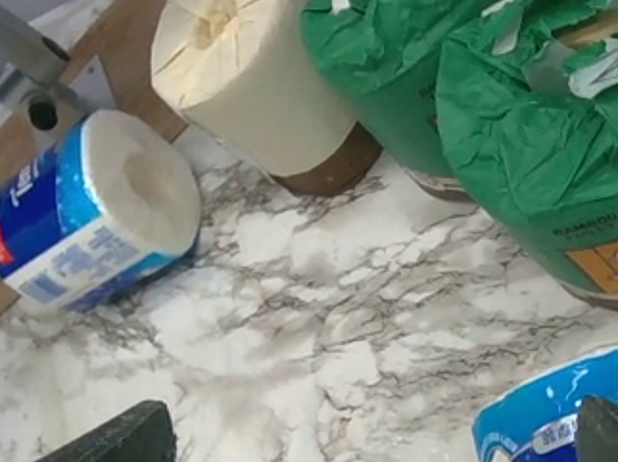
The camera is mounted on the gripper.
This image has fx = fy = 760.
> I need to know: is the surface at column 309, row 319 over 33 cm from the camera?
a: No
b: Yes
b
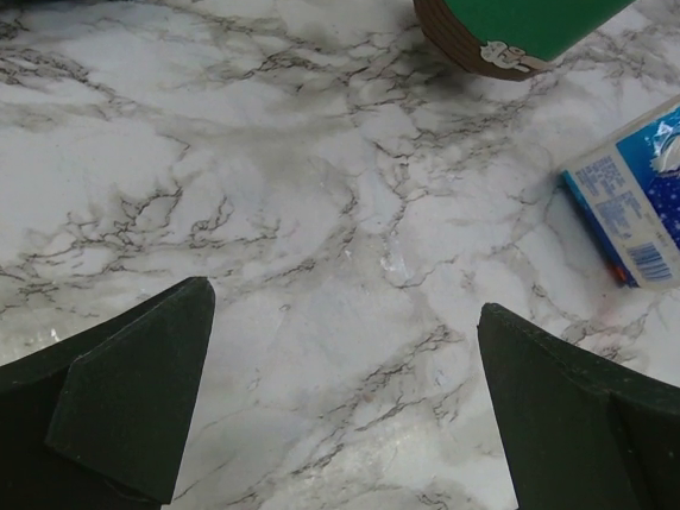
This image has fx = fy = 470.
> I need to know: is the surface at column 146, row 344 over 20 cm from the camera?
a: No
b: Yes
a
